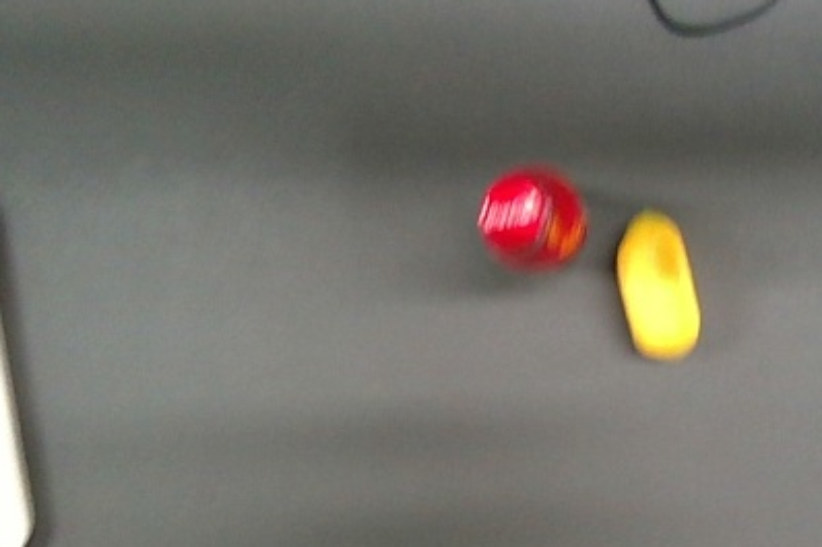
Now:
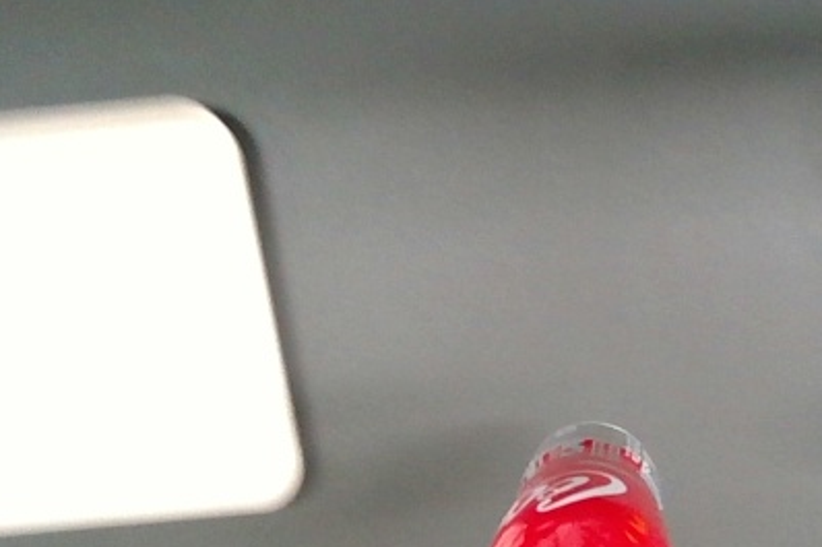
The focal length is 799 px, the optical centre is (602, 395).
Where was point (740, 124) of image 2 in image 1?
[466, 223]
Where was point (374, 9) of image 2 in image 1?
[119, 91]
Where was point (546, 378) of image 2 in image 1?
[274, 454]
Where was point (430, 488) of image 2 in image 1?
out of view
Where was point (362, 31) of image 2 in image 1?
[106, 111]
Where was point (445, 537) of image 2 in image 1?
out of view
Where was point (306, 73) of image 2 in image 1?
[51, 146]
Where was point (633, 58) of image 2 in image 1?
[363, 154]
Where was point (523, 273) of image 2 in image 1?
[254, 351]
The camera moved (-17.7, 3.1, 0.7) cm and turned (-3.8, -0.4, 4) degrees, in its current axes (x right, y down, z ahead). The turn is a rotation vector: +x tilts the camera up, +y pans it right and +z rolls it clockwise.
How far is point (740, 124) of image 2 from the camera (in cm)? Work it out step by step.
Same point in image 1: (466, 223)
Lens distortion: small
Corrected for the turn = (466, 223) rotated by (3.8, 0.4, -4) degrees = (456, 177)
Disparity in x = 456 − 740 = -284 px
Pixels from centre = 456 − 602 = -146 px
Depth = (focal length × move right − pixels from centre × move ahead) / disparity = (799 × (-17.7) − (-146) × 0.7) / (-284) = (-14142.3 − (-102.2)) / (-284) = -14040.1 / (-284) = 49.4 cm
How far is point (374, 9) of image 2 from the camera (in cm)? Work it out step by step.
Same point in image 1: (119, 91)
Lens distortion: small
Corrected for the turn = (119, 91) rotated by (3.8, 0.4, -4) degrees = (92, 66)
Disparity in x = 92 − 374 = -282 px
Pixels from centre = 92 − 602 = -510 px
Depth = (focal length × move right − pixels from centre × move ahead) / disparity = (799 × (-17.7) − (-510) × 0.7) / (-282) = (-14142.3 − (-357)) / (-282) = -13785.3 / (-282) = 48.9 cm
